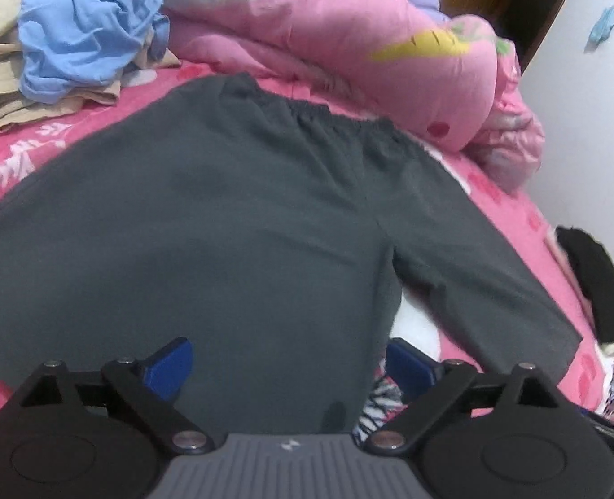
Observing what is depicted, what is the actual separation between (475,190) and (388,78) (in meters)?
0.271

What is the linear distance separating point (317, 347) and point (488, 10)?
2.511 m

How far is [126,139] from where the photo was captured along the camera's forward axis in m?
0.265

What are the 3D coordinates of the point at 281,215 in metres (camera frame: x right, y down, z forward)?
(-0.021, -0.028, 0.277)

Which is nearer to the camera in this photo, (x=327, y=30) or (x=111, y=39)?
(x=111, y=39)

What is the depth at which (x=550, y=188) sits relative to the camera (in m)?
1.331

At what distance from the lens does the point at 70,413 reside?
0.056 metres

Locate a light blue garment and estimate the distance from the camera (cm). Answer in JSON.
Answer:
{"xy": [80, 24], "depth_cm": 25.6}

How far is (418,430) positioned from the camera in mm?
62

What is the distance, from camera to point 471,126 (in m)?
0.609

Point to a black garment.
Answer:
(601, 280)

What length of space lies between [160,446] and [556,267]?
72.9 centimetres

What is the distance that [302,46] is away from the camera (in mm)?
515

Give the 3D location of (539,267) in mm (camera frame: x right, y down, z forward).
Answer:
(418, 27, 497)

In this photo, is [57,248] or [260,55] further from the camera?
[260,55]

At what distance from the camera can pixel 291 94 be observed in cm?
54.2

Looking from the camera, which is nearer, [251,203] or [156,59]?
[251,203]

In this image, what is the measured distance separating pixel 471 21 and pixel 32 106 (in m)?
0.810

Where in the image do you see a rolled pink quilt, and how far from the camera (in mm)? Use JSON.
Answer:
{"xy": [331, 42], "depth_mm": 501}

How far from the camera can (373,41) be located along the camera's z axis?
0.488m
